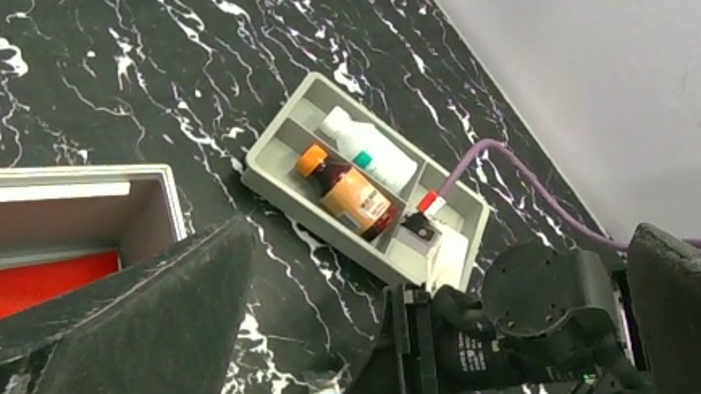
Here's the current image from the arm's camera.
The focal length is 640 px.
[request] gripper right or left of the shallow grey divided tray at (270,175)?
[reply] Right
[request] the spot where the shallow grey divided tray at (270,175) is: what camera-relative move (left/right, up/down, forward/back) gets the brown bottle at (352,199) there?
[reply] 7.5 centimetres left, 2.1 centimetres up and 0.4 centimetres forward
